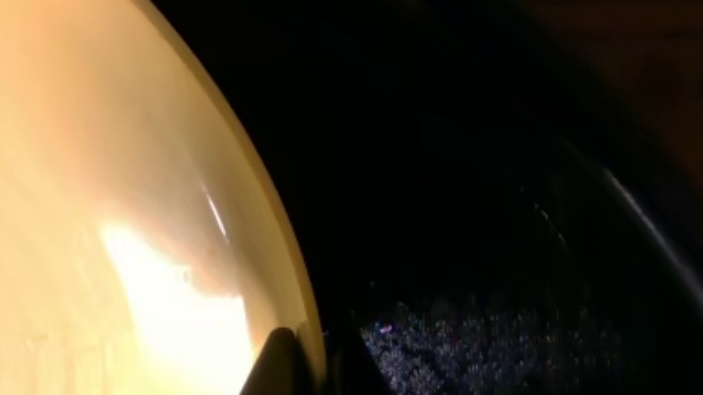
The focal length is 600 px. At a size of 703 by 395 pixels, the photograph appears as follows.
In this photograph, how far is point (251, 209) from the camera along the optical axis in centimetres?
9.8

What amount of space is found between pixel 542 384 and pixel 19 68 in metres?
0.107

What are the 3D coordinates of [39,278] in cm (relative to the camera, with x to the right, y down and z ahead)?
(-5.7, 1.5, 10.4)

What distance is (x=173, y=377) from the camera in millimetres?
109

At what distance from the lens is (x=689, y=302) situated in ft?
0.347

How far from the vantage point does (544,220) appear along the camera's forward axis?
10.1 centimetres

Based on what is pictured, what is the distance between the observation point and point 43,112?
9.4cm

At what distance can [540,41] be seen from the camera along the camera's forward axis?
0.090 meters

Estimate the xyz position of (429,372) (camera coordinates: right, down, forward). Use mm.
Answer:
(14, 32, 114)

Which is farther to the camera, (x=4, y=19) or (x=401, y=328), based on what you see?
(x=401, y=328)

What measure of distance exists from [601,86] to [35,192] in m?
0.094

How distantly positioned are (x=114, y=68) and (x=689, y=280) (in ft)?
0.330

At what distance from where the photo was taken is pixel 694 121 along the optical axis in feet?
0.322

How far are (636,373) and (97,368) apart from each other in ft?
0.320

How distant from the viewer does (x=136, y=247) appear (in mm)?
101

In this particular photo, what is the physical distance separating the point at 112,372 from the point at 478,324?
68 millimetres

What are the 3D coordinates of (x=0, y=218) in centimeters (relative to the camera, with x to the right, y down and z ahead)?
(-6.2, 0.4, 10.0)

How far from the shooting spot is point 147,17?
9.0 cm

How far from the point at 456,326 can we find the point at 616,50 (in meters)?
0.053

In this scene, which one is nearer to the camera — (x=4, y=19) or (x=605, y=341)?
(x=4, y=19)
